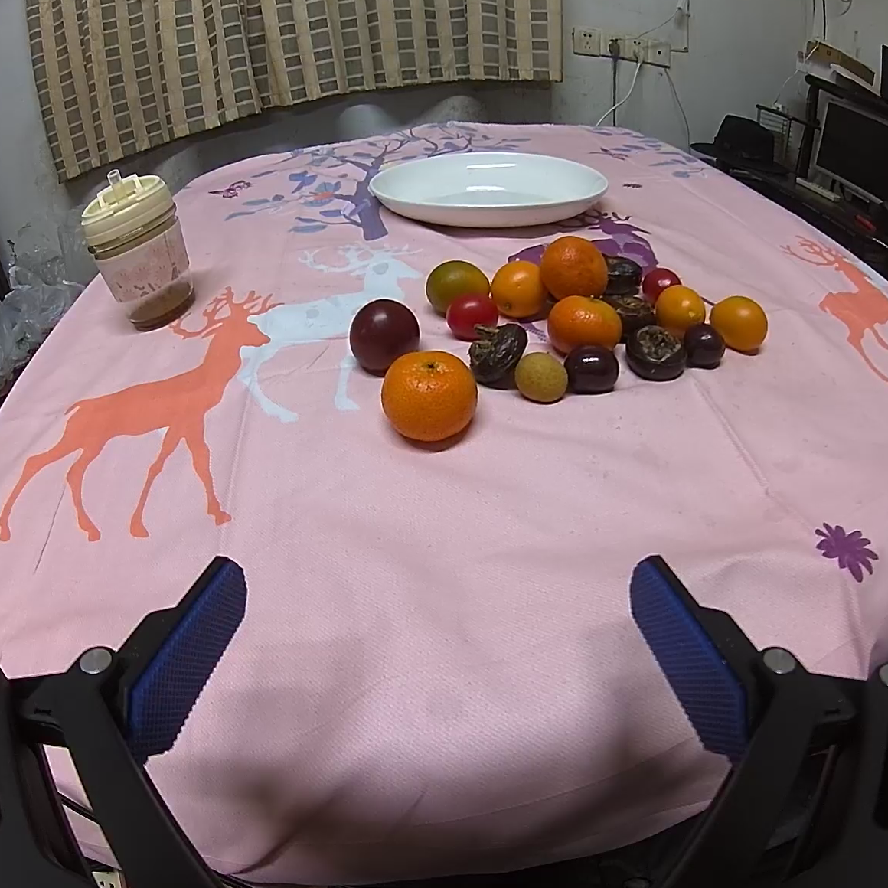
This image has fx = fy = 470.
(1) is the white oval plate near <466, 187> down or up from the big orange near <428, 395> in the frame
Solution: up
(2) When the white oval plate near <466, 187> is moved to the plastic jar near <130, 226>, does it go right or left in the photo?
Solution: left
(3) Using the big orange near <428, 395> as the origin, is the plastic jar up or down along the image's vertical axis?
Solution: up
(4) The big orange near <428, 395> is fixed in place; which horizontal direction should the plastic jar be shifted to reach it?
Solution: right
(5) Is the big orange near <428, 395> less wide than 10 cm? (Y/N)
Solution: Y
